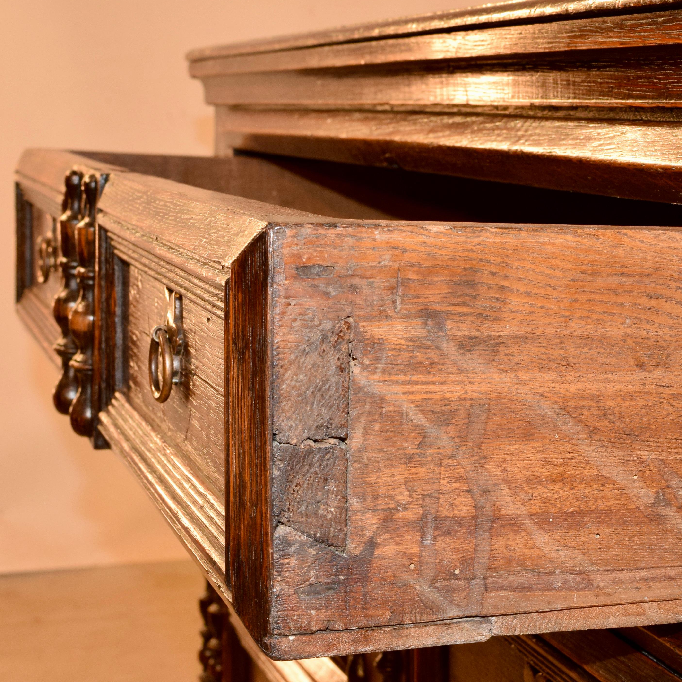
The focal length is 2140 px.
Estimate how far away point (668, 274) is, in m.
1.008
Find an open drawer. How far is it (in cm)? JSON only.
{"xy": [408, 395], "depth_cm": 96.7}
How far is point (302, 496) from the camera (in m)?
0.960
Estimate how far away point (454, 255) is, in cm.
96.9
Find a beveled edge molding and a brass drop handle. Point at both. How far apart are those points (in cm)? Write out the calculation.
Beveled edge molding: at (541, 153), depth ~ 121.0 cm
Brass drop handle: at (166, 350), depth ~ 114.9 cm
Gap across the image ~ 23.2 cm
Depth gap = 121.0 - 114.9 = 6.1 cm
Distance = sqrt(gap across the image**2 + depth gap**2) = sqrt(23.2**2 + 6.1**2) = 24.0 cm
